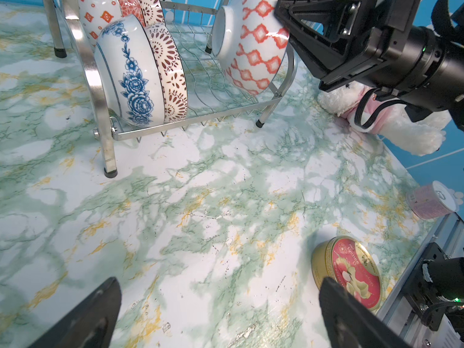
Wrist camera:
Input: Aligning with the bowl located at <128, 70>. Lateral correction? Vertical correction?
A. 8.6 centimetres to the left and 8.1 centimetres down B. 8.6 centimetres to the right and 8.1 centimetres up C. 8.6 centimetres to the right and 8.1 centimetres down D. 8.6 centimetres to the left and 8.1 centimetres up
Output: D
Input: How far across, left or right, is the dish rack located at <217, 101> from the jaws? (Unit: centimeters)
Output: 0.4 centimetres to the right
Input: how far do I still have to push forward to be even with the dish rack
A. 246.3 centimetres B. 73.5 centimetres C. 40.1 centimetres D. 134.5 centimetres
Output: C
